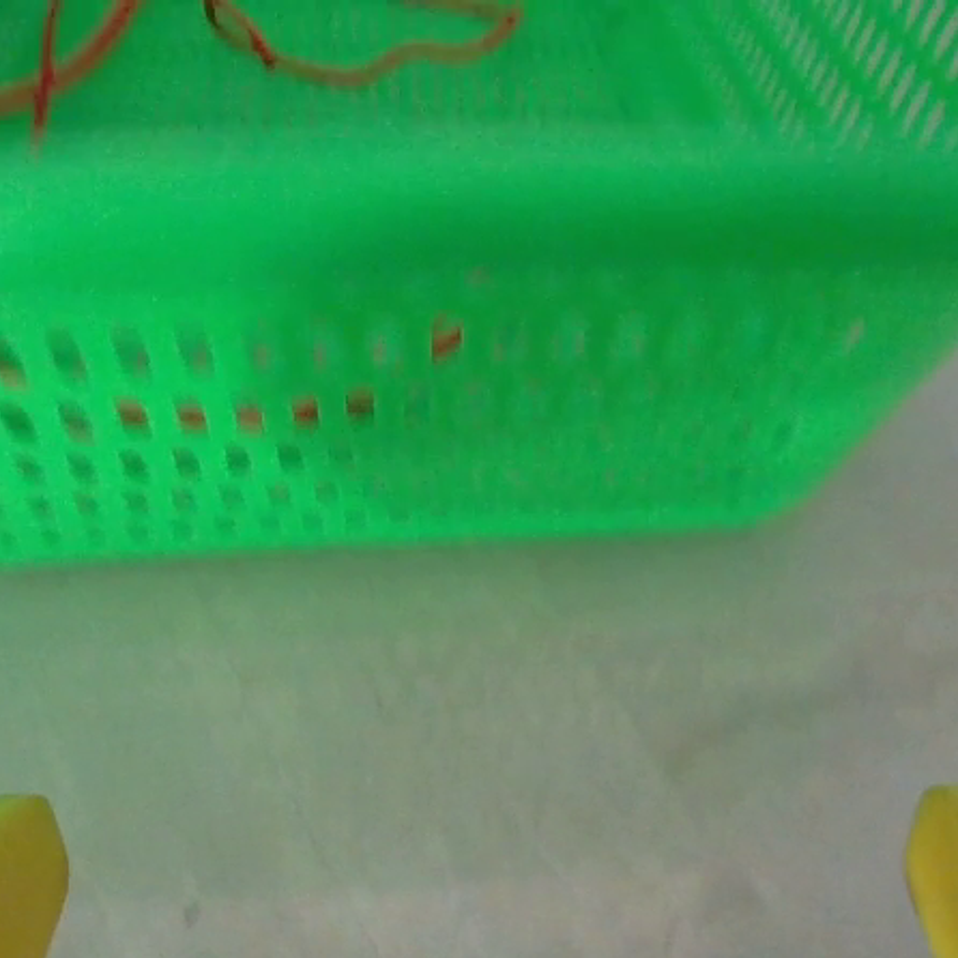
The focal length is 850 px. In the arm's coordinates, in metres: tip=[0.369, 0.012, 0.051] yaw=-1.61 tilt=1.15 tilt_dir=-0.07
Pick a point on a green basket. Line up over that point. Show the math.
Green basket: at (134, 396)
Going straight down, the gripper lands at: (471, 931)
Offset right in the picture ≈ -0.043 m
Offset up in the picture ≈ 0.044 m
Picture right, in the arm's axes = (cos(yaw), sin(yaw)) = (cos(-1.61), sin(-1.61)) = (-0.039, -0.999)
Picture up, in the arm's axes = (-sin(yaw), cos(yaw)) = (0.999, -0.039)
Move = offset right × picture right + offset up × picture up = -0.043 × (-0.039, -0.999) + 0.044 × (0.999, -0.039) = (0.046, 0.041) m
Goal = tip + move = (0.369, 0.012) + (0.046, 0.041) = (0.415, 0.053) m
Length of the move = √(0.046² + 0.041²) = 0.062 m
Lined up before the move (within 0.02 m)? 0.062 ≥ 0.02, so no
